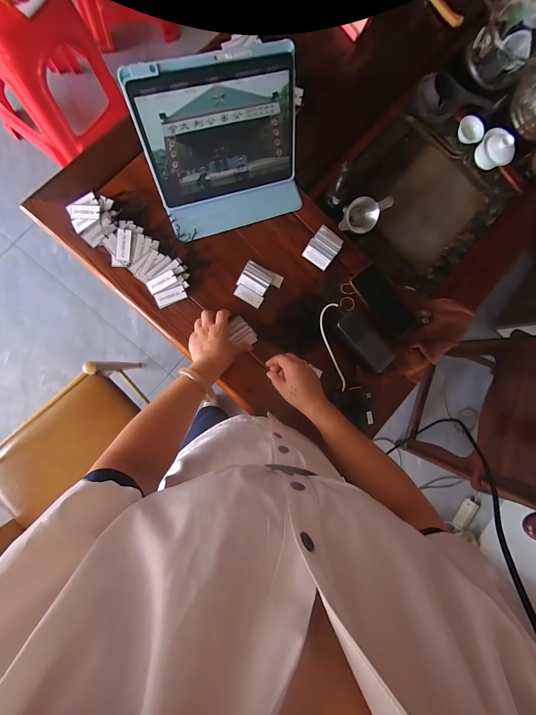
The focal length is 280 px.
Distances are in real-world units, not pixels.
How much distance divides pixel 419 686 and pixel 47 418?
3.111 feet

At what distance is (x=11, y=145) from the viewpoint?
1.290m

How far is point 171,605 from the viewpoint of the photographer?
15.2 centimetres

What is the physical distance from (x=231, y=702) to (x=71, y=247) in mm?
655

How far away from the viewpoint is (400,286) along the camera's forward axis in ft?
2.176

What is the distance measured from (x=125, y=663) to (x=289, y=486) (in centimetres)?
14.1

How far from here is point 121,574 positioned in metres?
0.176

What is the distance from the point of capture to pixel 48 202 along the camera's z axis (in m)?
0.540

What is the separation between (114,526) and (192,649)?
104 mm

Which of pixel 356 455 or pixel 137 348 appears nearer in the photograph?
pixel 356 455

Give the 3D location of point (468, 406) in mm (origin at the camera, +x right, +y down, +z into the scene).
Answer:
(1086, 264, 1504)

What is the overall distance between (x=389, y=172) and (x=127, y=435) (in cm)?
76.3

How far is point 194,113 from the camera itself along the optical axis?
455 millimetres

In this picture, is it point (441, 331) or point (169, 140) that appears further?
point (441, 331)

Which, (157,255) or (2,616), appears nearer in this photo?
(2,616)

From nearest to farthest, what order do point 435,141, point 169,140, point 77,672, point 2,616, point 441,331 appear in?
point 77,672, point 2,616, point 169,140, point 441,331, point 435,141

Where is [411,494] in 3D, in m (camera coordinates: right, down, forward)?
(0.188, 0.179, 0.363)

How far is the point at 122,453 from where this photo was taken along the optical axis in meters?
0.320

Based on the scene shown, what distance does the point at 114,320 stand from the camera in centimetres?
124.4

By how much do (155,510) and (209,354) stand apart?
0.894 feet

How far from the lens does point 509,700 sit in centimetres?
14.5

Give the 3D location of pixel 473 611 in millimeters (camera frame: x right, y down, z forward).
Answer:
(136, 168, 184)

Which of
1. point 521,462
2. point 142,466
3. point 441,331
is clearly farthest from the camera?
point 521,462
